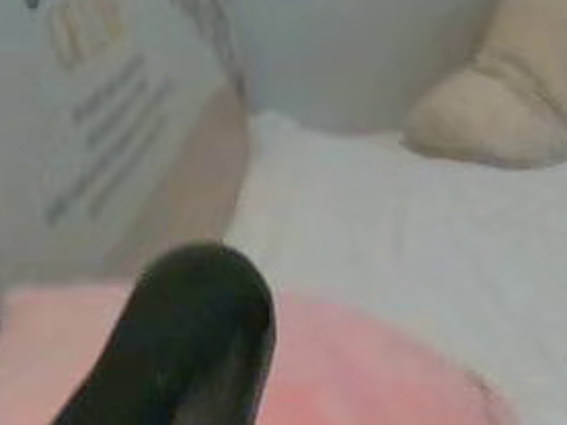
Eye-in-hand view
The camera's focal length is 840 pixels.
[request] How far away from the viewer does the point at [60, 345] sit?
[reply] ~0.301 m
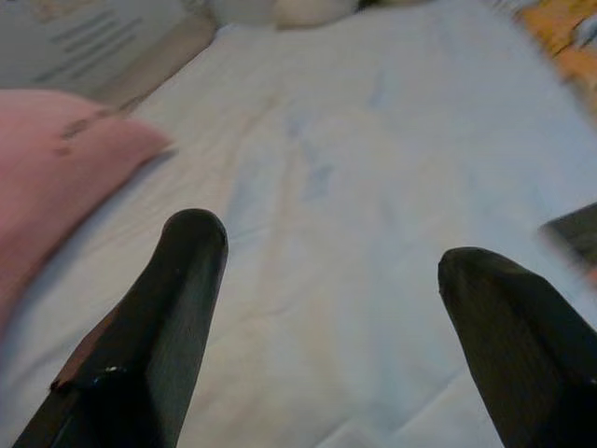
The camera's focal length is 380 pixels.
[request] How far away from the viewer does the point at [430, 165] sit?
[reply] ~0.430 m
